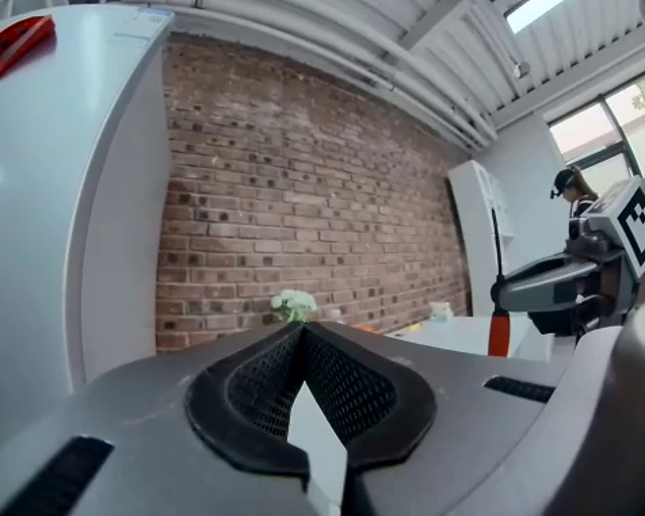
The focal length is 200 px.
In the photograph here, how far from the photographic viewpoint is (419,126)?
66.01 inches

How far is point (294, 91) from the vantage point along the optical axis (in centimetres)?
97.1

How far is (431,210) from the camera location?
1.493 metres

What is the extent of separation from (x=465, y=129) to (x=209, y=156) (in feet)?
8.362

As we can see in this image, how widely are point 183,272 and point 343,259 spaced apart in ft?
2.295

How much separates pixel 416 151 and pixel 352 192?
37.72 inches

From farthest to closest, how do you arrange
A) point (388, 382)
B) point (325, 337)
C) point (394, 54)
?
point (394, 54)
point (325, 337)
point (388, 382)

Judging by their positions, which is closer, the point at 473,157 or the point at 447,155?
the point at 447,155

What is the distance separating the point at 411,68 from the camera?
1.118m

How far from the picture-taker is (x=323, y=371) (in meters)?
0.095

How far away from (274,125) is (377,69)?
1002 mm

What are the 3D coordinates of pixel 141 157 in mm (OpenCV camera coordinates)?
(-338, -177, 266)

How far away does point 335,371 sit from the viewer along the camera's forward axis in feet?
0.283

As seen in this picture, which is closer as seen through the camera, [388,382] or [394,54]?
[388,382]

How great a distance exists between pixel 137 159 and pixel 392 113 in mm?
1875

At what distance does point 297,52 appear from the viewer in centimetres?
98.6

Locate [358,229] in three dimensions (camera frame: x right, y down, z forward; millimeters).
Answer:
(192, -148, 1077)

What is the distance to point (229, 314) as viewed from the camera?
71.5 centimetres

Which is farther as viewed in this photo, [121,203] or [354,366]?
[121,203]

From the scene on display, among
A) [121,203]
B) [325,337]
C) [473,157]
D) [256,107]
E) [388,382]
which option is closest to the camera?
[388,382]

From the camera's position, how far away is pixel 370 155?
3.994 ft

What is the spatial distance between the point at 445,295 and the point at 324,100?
160.9cm

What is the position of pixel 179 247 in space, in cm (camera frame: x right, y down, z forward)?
(-51.3, -2.5, 63.8)
